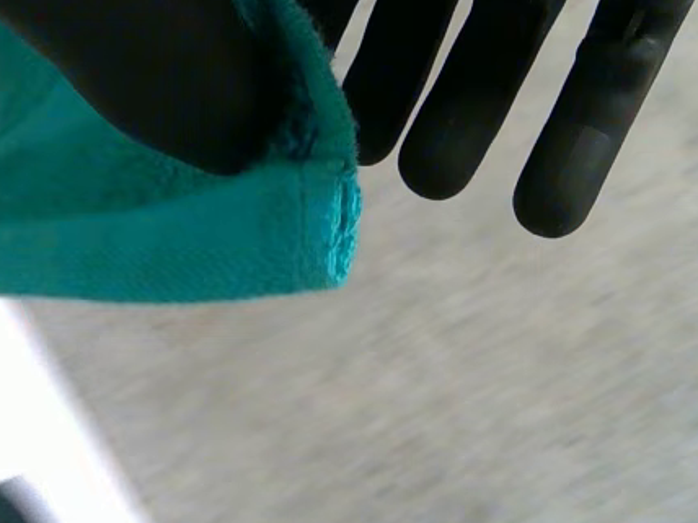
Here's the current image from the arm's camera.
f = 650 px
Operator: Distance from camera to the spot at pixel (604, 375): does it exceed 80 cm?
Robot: No.
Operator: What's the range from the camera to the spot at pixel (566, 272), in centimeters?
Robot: 58.0 cm.
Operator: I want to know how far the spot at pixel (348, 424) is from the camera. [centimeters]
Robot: 59.7 cm.
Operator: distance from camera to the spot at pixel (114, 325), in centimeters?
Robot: 58.3 cm.
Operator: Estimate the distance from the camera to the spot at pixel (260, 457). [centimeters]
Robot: 60.0 cm.
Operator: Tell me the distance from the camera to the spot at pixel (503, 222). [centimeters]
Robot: 57.3 cm.
